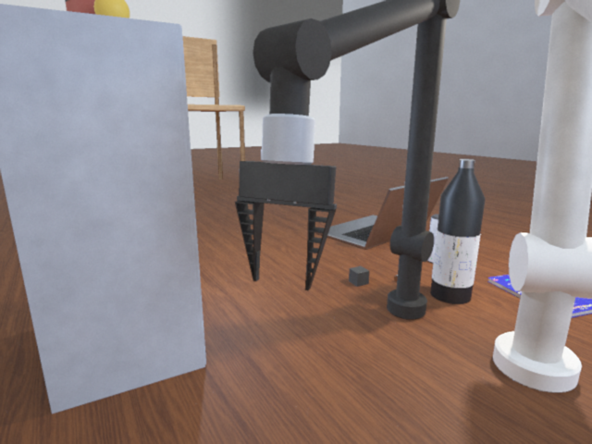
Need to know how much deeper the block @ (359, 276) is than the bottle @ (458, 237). Approx. 11.8 cm.
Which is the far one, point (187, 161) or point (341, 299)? Point (341, 299).
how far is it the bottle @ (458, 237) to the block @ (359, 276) Approx. 24.3 cm.
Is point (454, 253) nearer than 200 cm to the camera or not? Yes.
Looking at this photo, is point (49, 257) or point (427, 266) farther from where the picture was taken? Point (427, 266).
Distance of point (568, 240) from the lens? Approx. 52.6 cm.
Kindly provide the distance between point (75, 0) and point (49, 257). Approx. 34.9 cm.
